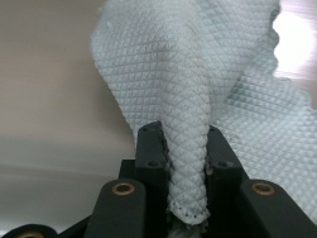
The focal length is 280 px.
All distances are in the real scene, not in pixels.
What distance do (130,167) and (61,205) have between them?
0.326 ft

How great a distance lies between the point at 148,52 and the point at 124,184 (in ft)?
0.186

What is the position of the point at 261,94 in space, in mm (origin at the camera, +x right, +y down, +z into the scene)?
(67, -16, 181)

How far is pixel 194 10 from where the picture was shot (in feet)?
0.387

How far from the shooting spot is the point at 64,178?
0.171 metres

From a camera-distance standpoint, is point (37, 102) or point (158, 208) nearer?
point (158, 208)

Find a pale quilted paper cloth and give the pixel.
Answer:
[203, 61]

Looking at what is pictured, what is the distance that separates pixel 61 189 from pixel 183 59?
11.9cm

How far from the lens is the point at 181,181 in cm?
7.9

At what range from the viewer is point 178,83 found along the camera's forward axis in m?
0.092

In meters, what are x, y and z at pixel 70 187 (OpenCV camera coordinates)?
(-0.055, 0.043, 0.170)

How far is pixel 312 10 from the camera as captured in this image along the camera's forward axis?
23.2 centimetres

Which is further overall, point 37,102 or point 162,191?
point 37,102

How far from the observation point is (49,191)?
0.167 meters

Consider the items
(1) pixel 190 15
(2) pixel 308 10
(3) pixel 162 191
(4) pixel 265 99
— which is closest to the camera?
(3) pixel 162 191

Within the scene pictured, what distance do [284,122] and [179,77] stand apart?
0.395ft

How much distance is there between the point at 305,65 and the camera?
0.699 feet

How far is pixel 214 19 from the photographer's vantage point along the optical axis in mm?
118
